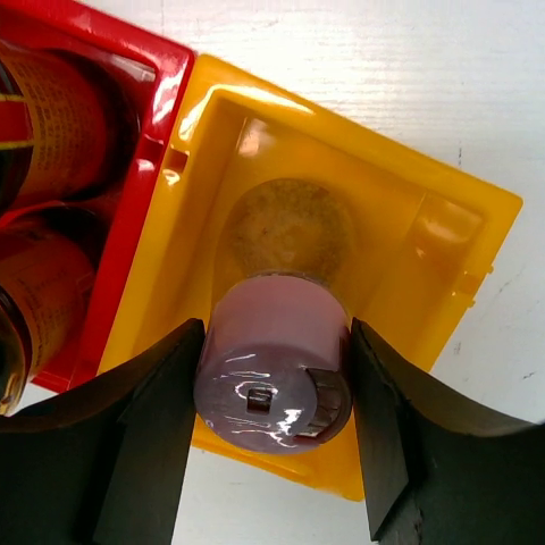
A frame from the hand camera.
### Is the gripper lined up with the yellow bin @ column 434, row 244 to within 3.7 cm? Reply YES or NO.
NO

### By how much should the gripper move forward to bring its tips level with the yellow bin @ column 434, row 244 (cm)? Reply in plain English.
The yellow bin @ column 434, row 244 is 5.0 cm ahead.

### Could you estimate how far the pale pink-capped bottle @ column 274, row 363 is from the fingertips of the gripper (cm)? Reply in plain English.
About 2.7 cm straight-line.

